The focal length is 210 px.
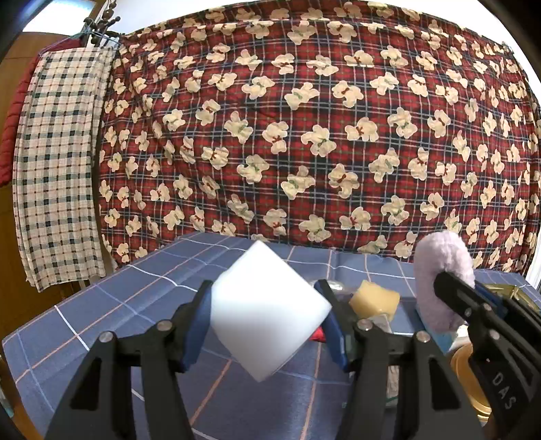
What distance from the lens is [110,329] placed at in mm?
172

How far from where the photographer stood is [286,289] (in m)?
0.10

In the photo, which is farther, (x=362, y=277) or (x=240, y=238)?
(x=240, y=238)

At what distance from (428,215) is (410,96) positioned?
289 millimetres

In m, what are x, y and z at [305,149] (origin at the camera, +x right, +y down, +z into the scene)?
(0.075, -0.153, 0.431)

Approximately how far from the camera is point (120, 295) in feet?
0.79

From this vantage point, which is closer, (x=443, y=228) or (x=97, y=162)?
(x=443, y=228)

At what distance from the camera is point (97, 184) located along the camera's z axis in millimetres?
595

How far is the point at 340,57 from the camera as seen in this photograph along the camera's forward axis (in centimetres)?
37.8

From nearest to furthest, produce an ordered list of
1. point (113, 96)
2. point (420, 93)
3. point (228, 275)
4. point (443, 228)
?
point (228, 275) → point (420, 93) → point (443, 228) → point (113, 96)

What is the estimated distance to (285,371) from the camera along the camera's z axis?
0.17 metres

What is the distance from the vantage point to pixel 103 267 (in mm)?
626

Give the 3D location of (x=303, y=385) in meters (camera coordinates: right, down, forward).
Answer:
(0.032, 0.153, 0.149)

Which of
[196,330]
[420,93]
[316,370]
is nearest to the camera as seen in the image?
[196,330]

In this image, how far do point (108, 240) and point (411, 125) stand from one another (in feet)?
3.33

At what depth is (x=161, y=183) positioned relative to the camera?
0.59 meters

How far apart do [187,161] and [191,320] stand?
520mm

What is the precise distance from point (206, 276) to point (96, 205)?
0.64 meters

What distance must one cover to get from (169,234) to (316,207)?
1.499 feet

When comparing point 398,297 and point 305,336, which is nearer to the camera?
point 305,336

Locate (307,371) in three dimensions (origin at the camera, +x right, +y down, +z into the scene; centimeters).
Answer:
(3.8, 14.9, 16.6)

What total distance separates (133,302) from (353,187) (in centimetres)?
46.6

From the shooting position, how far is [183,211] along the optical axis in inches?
23.40
